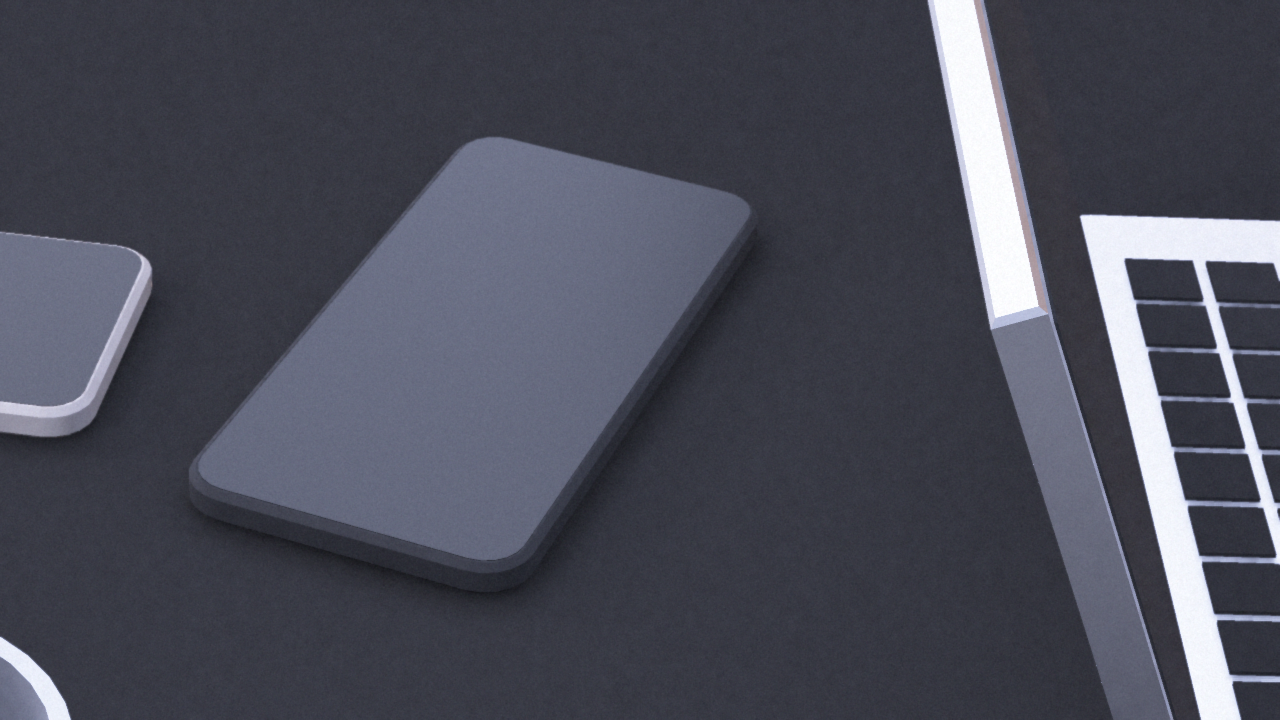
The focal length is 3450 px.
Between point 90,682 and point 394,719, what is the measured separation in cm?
6.0

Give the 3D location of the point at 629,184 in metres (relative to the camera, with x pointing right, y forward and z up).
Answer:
(-0.003, 0.825, 0.042)

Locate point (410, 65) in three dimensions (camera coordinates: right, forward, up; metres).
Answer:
(-0.059, 0.882, 0.075)

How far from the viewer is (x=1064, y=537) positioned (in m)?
0.486

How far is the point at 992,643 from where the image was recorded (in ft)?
2.304

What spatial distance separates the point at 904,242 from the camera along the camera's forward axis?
0.826 m

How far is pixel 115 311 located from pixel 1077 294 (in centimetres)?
25.3

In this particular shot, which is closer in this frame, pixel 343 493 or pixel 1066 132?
pixel 343 493

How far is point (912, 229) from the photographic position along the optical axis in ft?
2.725

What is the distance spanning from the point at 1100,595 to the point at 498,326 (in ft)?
0.981

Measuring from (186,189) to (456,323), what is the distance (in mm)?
93

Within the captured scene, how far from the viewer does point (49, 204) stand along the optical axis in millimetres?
819

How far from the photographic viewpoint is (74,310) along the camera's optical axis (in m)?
0.769

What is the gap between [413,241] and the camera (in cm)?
79.9

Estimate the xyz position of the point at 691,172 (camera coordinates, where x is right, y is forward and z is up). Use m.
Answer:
(0.013, 0.847, 0.046)

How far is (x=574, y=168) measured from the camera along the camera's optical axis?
0.830 metres

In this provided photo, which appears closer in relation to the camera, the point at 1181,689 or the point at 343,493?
the point at 1181,689

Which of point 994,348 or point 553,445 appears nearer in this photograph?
point 553,445

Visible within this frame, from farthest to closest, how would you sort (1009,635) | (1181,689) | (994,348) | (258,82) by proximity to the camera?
(258,82)
(994,348)
(1009,635)
(1181,689)

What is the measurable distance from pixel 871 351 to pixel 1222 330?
0.260ft

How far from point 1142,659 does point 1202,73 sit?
425mm

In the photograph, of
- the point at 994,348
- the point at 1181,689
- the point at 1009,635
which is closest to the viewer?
the point at 1181,689

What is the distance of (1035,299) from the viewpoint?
46.7 centimetres
